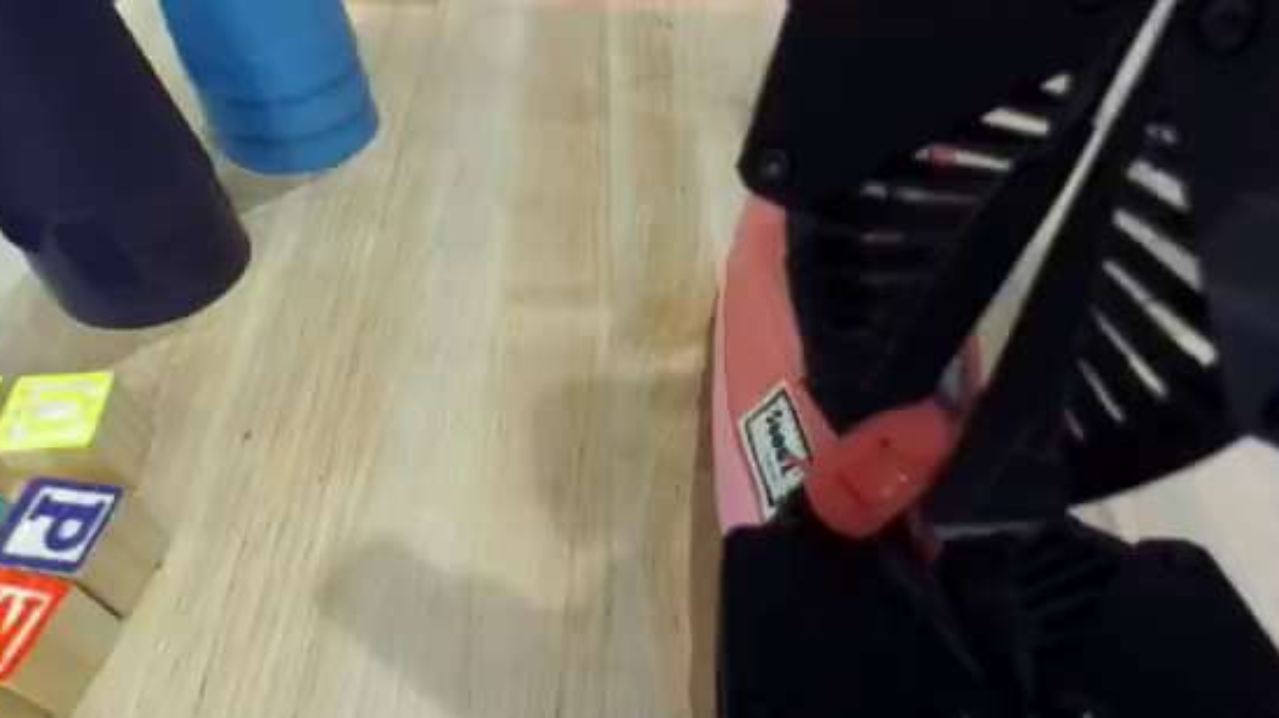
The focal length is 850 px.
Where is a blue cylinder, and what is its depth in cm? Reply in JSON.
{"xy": [269, 50], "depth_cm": 35.1}
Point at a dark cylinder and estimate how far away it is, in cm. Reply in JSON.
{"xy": [92, 178], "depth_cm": 29.1}
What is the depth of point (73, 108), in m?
0.278
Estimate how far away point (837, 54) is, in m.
0.146
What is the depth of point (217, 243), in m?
0.338
